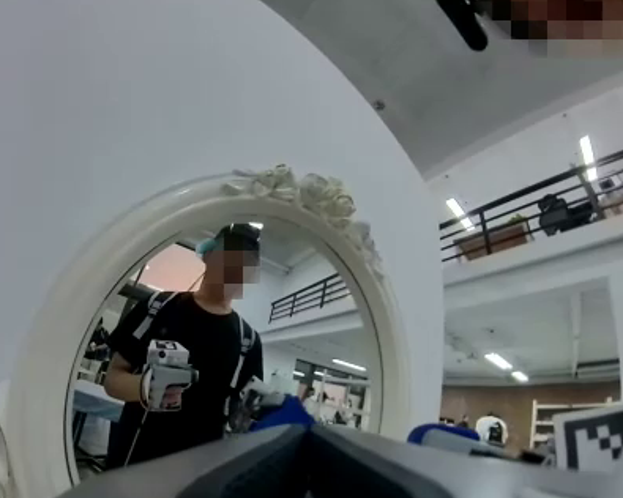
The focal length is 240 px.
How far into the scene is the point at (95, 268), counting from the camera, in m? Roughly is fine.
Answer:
about 0.18 m
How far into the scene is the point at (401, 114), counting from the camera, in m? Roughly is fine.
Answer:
about 3.90 m
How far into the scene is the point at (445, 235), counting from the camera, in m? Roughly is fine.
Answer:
about 3.21 m
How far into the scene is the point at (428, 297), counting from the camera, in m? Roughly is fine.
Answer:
about 0.60 m
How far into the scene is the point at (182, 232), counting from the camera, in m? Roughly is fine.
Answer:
about 0.28 m
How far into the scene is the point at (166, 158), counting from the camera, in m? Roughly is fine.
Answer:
about 0.28 m
